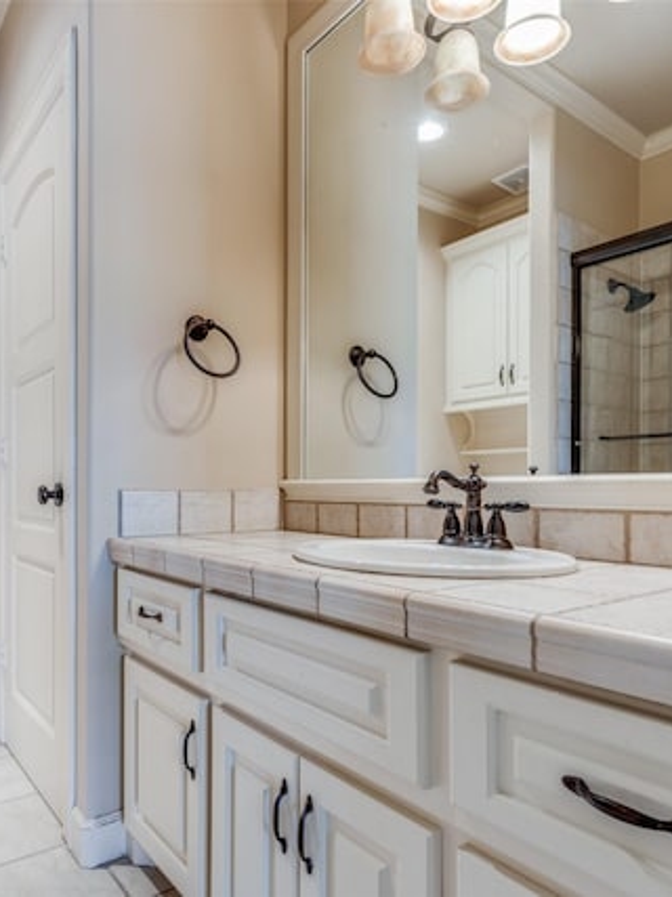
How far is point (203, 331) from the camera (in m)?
1.619
